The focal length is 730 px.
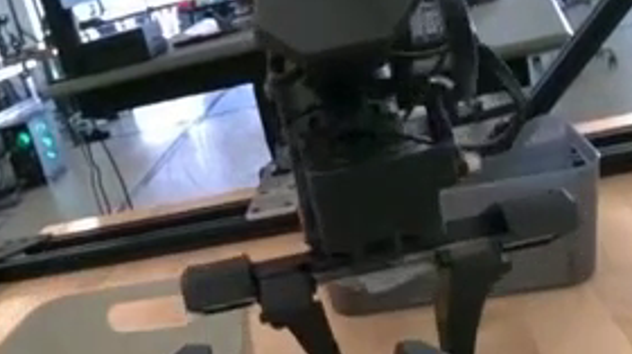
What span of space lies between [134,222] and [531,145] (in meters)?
0.42

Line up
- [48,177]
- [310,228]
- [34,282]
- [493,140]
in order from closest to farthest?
[310,228] < [493,140] < [34,282] < [48,177]

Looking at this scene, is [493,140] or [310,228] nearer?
[310,228]

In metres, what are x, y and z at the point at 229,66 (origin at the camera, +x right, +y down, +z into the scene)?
(-0.134, -0.165, 1.111)

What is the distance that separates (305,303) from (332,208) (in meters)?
0.06

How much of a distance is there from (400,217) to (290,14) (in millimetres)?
91

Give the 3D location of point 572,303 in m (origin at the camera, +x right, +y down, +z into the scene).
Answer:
(0.157, 0.079, 0.467)

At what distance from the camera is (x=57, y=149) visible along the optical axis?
477.0cm

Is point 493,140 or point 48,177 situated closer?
point 493,140

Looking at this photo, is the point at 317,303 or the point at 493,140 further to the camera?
the point at 493,140

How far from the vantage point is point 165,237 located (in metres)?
0.71

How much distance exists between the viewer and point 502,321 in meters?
0.46

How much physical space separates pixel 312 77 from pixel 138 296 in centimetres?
18.9

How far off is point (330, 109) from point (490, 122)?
394 mm

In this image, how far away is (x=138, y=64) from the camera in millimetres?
1110

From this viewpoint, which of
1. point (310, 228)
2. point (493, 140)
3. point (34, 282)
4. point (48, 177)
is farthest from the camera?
point (48, 177)

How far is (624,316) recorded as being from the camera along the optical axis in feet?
1.45

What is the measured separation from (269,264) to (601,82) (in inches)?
142.77

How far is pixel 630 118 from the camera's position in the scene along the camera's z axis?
748 mm

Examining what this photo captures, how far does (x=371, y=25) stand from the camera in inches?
10.84

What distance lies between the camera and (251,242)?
0.69 meters

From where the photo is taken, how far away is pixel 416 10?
0.920 feet

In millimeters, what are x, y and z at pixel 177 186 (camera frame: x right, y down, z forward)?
(-659, 45, 3405)
